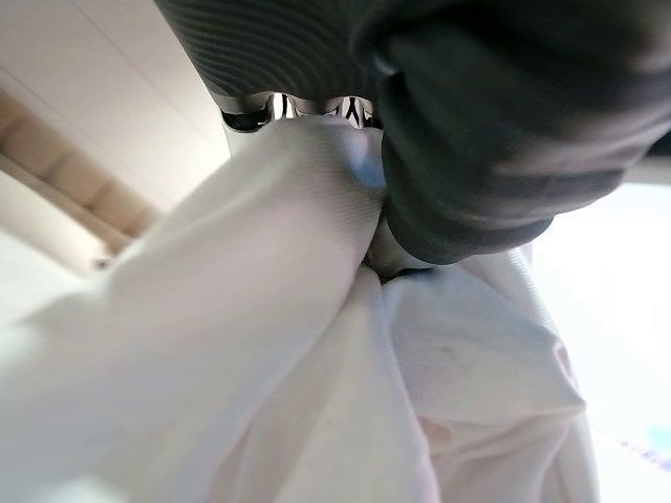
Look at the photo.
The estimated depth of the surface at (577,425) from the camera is 10 centimetres.
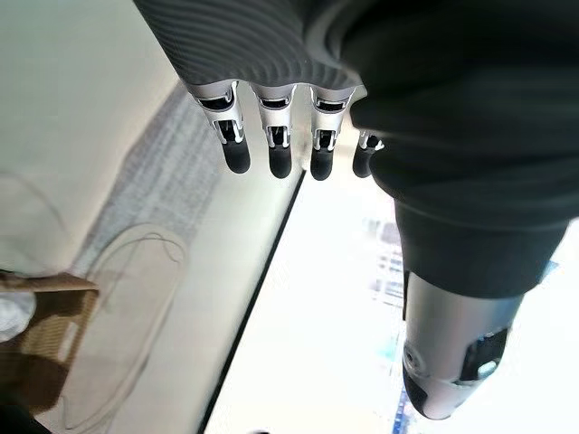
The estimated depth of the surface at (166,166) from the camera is 98 centimetres.
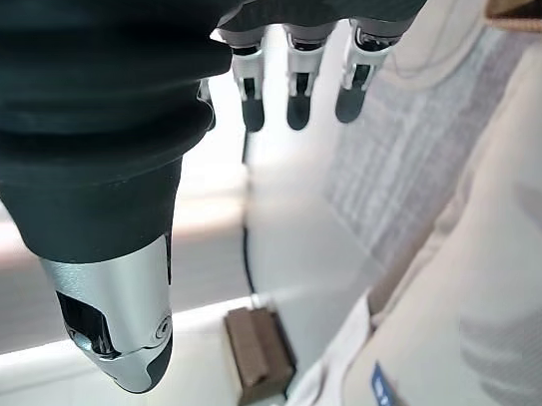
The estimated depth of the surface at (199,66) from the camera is 6 centimetres.
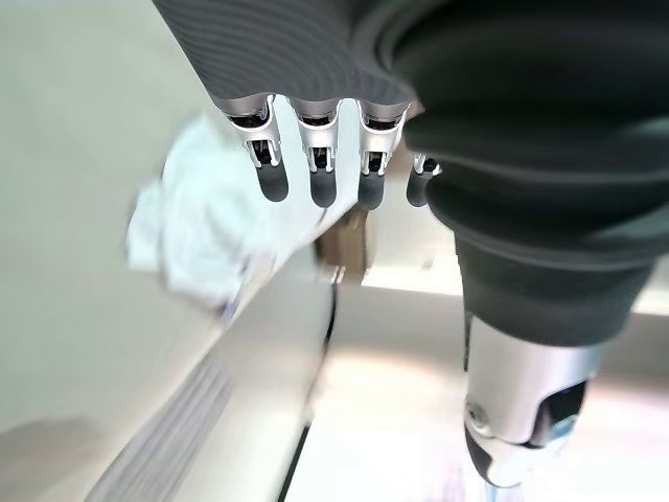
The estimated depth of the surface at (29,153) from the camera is 24 centimetres.
